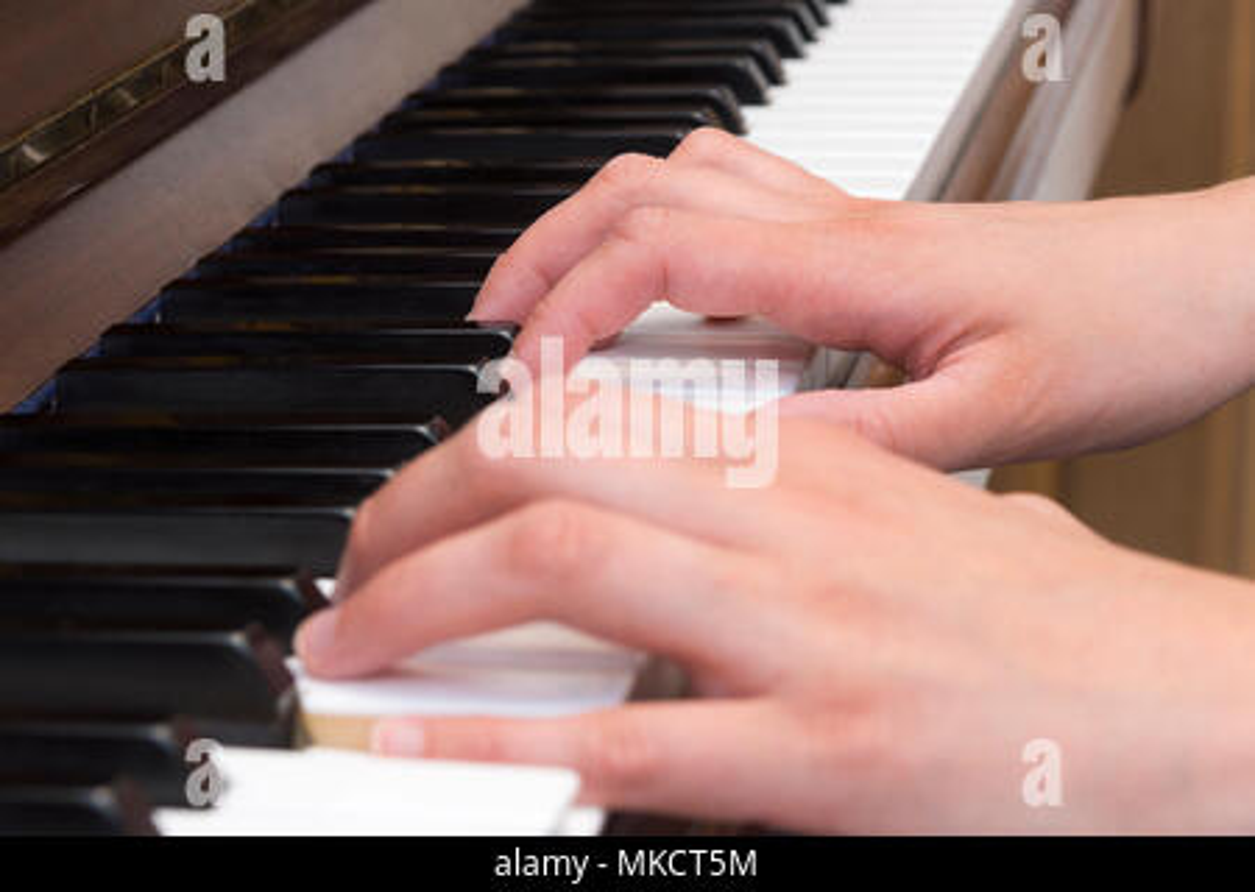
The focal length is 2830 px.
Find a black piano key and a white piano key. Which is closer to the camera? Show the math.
Black piano key: pixel (271, 386), depth ≈ 54.8 cm
White piano key: pixel (375, 798), depth ≈ 41.4 cm
Depths: 41.4 < 54.8
Answer: white piano key
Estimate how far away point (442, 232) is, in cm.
63.8
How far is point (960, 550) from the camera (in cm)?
43.7
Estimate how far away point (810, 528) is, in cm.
43.0
